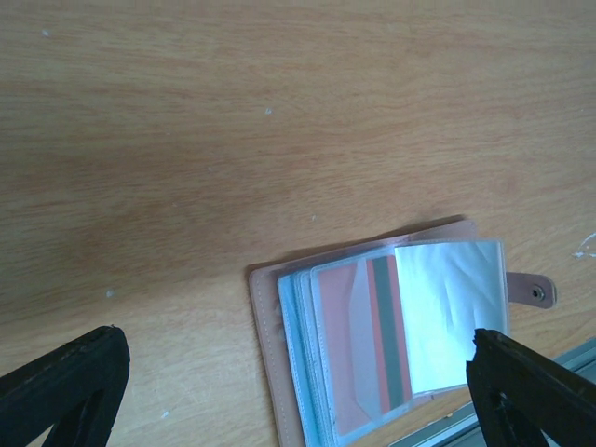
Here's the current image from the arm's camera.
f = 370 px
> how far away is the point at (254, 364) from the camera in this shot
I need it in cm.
18.2 centimeters.
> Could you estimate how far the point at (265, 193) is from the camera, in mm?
187 millimeters.
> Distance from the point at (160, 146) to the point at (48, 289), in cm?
7.5 centimeters.
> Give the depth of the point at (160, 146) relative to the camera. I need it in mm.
166 millimeters.
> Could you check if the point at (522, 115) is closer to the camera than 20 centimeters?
No.
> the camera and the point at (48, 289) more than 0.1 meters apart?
Yes.
